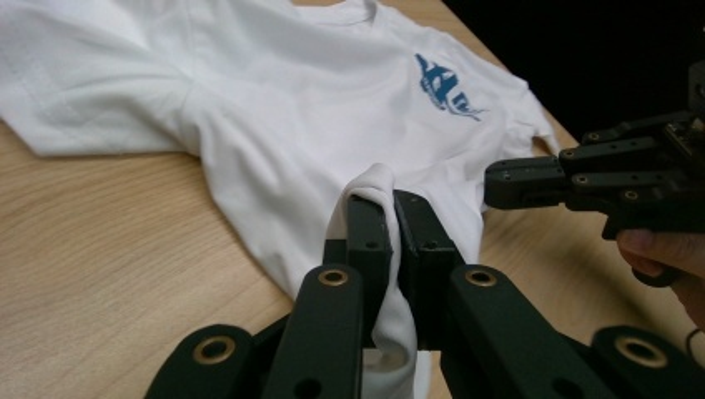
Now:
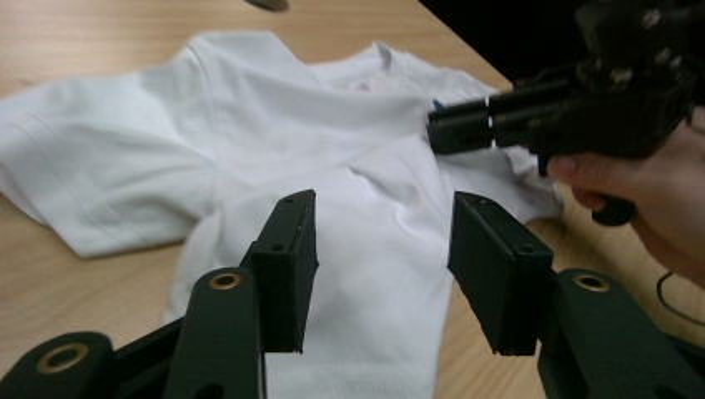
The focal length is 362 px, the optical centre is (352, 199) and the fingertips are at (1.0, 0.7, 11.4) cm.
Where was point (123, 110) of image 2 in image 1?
[87, 9]
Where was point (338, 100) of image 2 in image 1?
[323, 39]
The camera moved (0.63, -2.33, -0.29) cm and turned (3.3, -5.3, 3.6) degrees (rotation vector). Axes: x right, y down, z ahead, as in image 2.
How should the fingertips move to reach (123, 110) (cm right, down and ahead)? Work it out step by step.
Match in image 1: (87, 9)
Lens distortion: small
Without the rotation = (87, 9) rotated by (-3.3, 5.3, -3.6) degrees = (132, 60)
Shift in y = 60 − 110 = -50 px
Pixels from centre = 60 − 199 = -139 px
Depth = (focal length × move down − pixels from centre × move ahead) ÷ shift = (362 × (-2.33) − (-139) × (-0.29)) ÷ (-50) = (-843.46 − 40.31) ÷ (-50) = -883.77 ÷ (-50) = 17.7 cm
Right of the camera = (x − centre x) × depth ÷ focal length = (123 − 352) × 17.7 ÷ 362 = -11.2 cm
Down from the camera = (y − centre y) × depth ÷ focal length = (110 − 199) × 17.7 ÷ 362 = -4.4 cm
From the fingertips = (right, down, depth) − fingertips = (-11.2, -4.4, 17.7) − (1.0, 0.7, 11.4) = (-12.2, -5.1, 6.3) cm
Would the fingertips close on that exact spot? no
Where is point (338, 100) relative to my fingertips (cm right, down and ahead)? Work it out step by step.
Match in image 1: (323, 39)
Lens distortion: small
Without the rotation = (323, 39) rotated by (-3.3, 5.3, -3.6) degrees = (348, 65)
Shift in y = 65 − 100 = -35 px
Pixels from centre = 65 − 199 = -134 px
Depth = (focal length × move down − pixels from centre × move ahead) ÷ shift = (362 × (-2.33) − (-134) × (-0.29)) ÷ (-35) = (-843.46 − 38.86) ÷ (-35) = -882.32 ÷ (-35) = 25.2 cm
Right of the camera = (x − centre x) × depth ÷ focal length = (338 − 352) × 25.2 ÷ 362 = -1.0 cm
Down from the camera = (y − centre y) × depth ÷ focal length = (100 − 199) × 25.2 ÷ 362 = -6.9 cm
From the fingertips = (right, down, depth) − fingertips = (-1.0, -6.9, 25.2) − (1.0, 0.7, 11.4) = (-2.0, -7.6, 13.8) cm
Would the fingertips close on that exact spot? no
